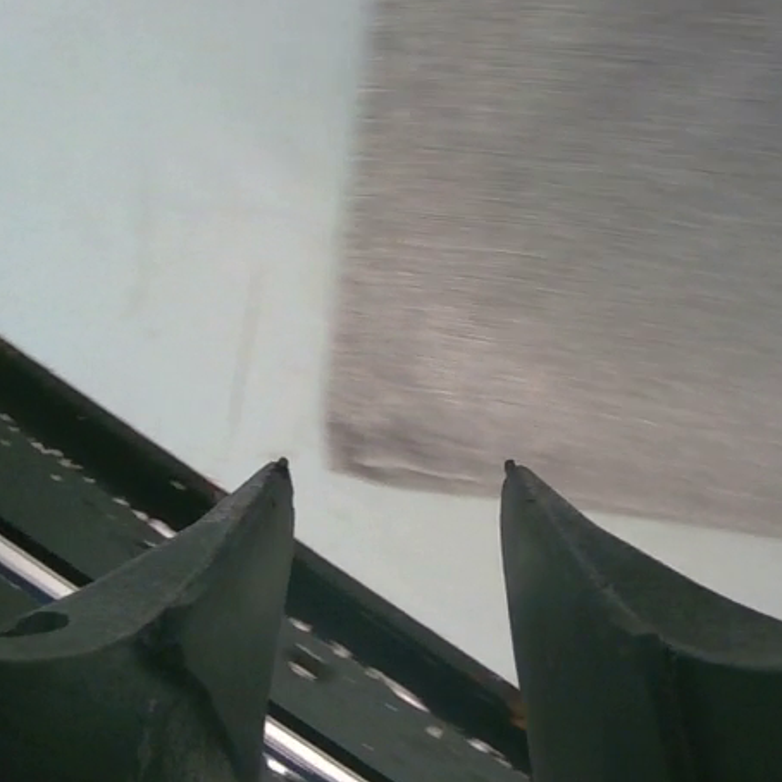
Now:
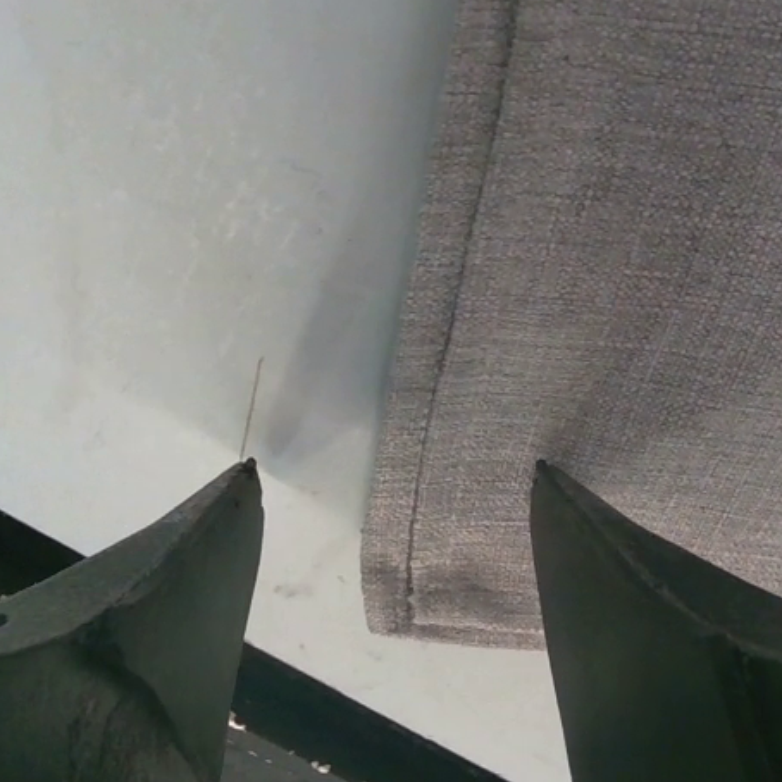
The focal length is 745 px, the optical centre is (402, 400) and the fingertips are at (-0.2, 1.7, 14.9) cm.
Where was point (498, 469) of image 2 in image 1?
[415, 346]
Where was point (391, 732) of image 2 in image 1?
[354, 589]
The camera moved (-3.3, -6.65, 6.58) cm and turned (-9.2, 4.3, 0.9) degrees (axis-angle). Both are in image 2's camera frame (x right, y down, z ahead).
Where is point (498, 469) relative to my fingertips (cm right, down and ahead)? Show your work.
Same point in image 1: (415, 346)
Lens distortion: small
Without the rotation = (415, 346) rotated by (9.2, -4.3, -0.9) degrees = (357, 223)
Parallax in y = 223 - 469 = -246 px
Pixels from centre = 223 - 400 = -177 px
Depth = (focal length · move down - pixels from centre · move ahead) / parallax = (745 · (-6.65) - (-177) · 6.58) / (-246) = (-4954.25 - (-1164.66)) / (-246) = -3789.59 / (-246) = 15.4 cm
Right of the camera = (x - centre x) · depth / focal length = (498 - 402) · 15.4 / 745 = 2.0 cm
Down from the camera = (y - centre y) · depth / focal length = (469 - 400) · 15.4 / 745 = 1.4 cm
Offset = (right, down, depth) - fingertips = (2.0, 1.4, 15.4) - (-0.2, 1.7, 14.9) = (2.2, -0.3, 0.5) cm
Would the fingertips close on that exact spot? maybe
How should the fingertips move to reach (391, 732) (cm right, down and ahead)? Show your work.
Same point in image 1: (354, 589)
Lens distortion: small
Without the rotation = (354, 589) rotated by (9.2, -4.3, -0.9) degrees = (301, 468)
Parallax in y = 468 - 732 = -264 px
Pixels from centre = 468 - 400 = 68 px
Depth = (focal length · move down - pixels from centre · move ahead) / parallax = (745 · (-6.65) - 68 · 6.58) / (-264) = (-4954.25 - 447.44) / (-264) = -5401.69 / (-264) = 20.5 cm
Right of the camera = (x - centre x) · depth / focal length = (391 - 402) · 20.5 / 745 = -0.3 cm
Down from the camera = (y - centre y) · depth / focal length = (732 - 400) · 20.5 / 745 = 9.1 cm
Offset = (right, down, depth) - fingertips = (-0.3, 9.1, 20.5) - (-0.2, 1.7, 14.9) = (-0.1, 7.4, 5.6) cm
Would the fingertips close on that exact spot? no
